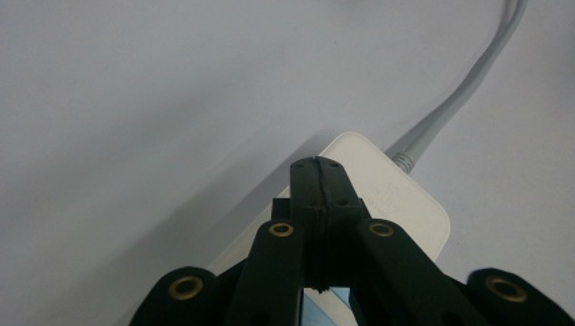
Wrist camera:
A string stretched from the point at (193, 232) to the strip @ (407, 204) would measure 10.3 cm.
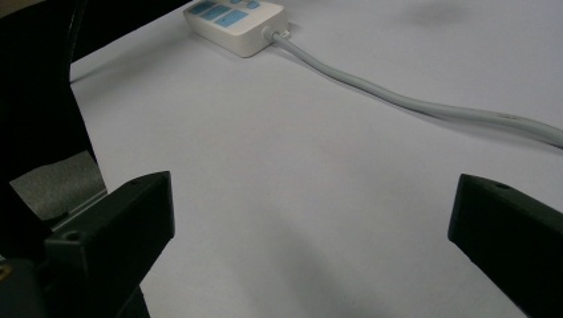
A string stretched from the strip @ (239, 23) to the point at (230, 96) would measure 9.5 cm.
